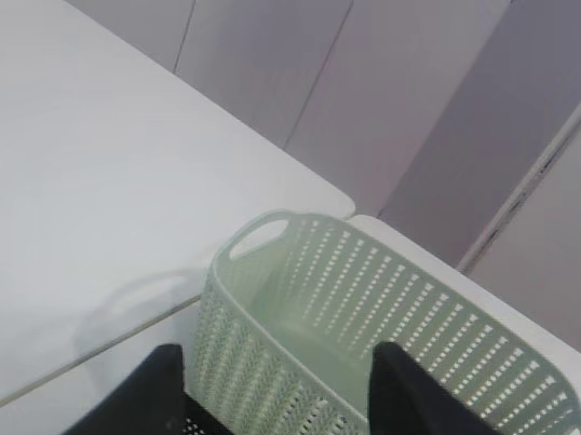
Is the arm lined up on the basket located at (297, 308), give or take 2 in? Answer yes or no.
no
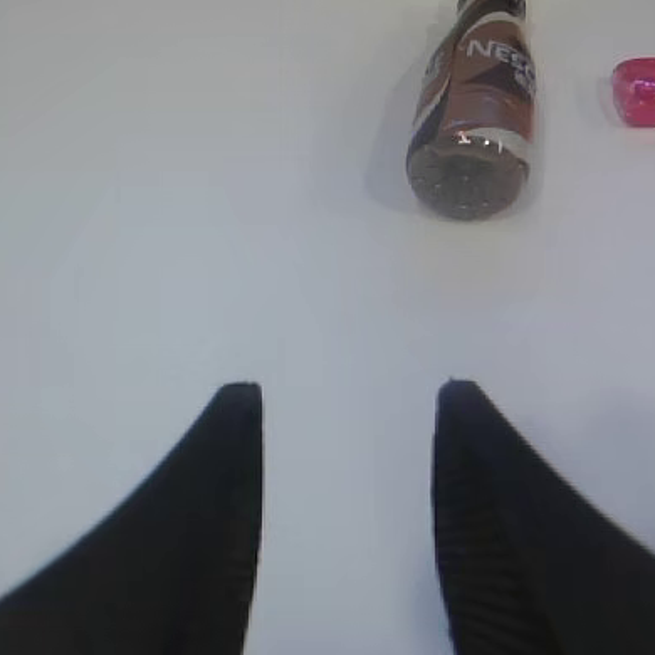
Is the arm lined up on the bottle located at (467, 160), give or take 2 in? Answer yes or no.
no
